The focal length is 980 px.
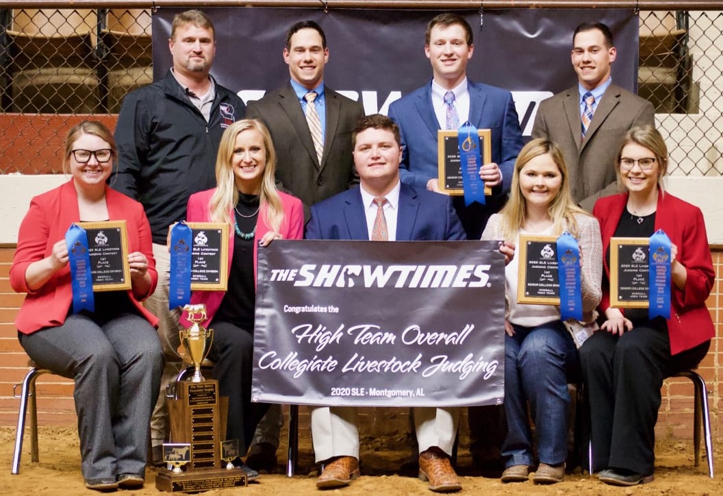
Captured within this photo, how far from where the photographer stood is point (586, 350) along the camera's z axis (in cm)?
443

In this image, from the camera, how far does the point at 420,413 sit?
4.45 m

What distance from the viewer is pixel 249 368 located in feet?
14.9

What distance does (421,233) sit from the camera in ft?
15.1

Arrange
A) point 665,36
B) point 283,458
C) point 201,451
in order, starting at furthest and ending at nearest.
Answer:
point 665,36
point 283,458
point 201,451

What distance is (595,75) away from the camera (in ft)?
17.0

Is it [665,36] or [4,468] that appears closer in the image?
[4,468]

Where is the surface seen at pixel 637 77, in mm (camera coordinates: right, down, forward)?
(1551, -957, 5520)

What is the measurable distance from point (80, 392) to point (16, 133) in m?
2.88

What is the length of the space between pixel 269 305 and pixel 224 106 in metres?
1.32

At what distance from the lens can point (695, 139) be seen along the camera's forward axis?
6621mm

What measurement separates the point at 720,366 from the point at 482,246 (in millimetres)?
2288

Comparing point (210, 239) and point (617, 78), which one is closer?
point (210, 239)

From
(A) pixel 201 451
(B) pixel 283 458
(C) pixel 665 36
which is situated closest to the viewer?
(A) pixel 201 451

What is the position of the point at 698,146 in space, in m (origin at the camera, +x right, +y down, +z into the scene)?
(2.31, -0.70, 6.71)

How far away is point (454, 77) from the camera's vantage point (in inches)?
204

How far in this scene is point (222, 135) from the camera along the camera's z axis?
505 cm

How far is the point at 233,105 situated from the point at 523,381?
216cm

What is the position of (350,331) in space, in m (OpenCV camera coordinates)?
(-0.05, 0.38, 4.42)

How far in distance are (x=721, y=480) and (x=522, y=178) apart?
1.64 m

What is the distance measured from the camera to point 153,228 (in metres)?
5.09

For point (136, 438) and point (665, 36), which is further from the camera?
point (665, 36)

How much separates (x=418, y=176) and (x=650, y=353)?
4.84 ft
